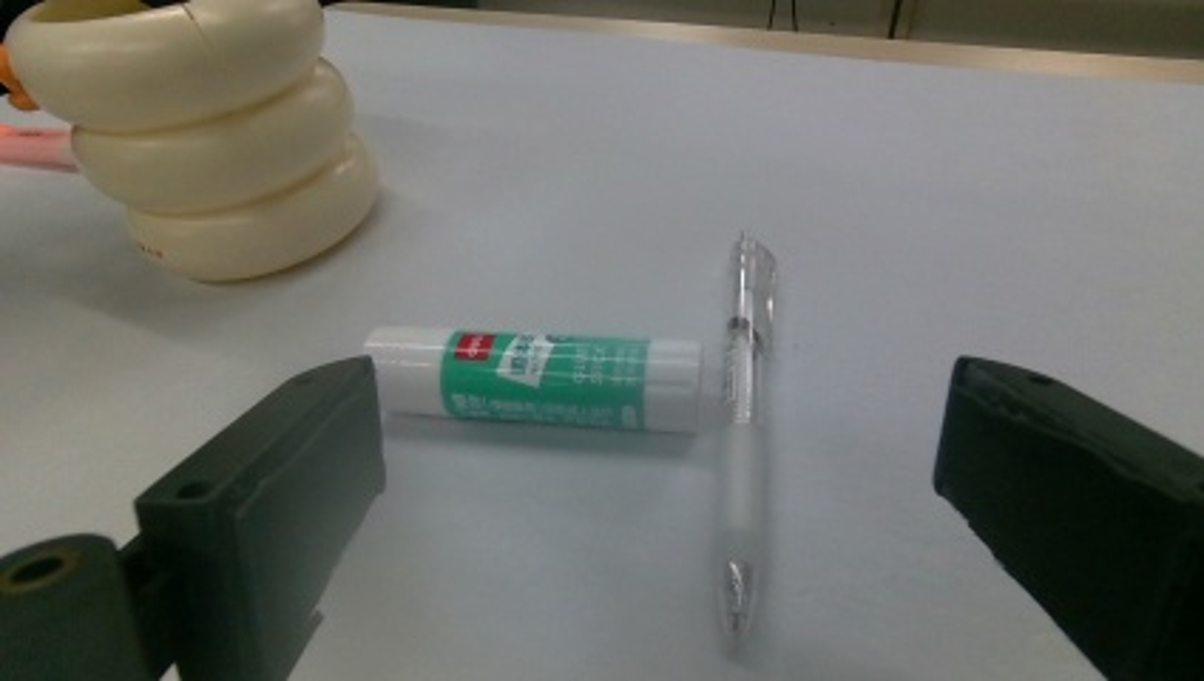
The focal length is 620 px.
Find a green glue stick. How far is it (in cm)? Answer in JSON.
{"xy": [592, 381], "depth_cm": 16.3}
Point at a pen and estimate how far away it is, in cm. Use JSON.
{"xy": [742, 520], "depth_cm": 14.9}
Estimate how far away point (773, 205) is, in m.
0.252
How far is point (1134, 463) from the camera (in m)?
0.064
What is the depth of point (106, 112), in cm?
19.6
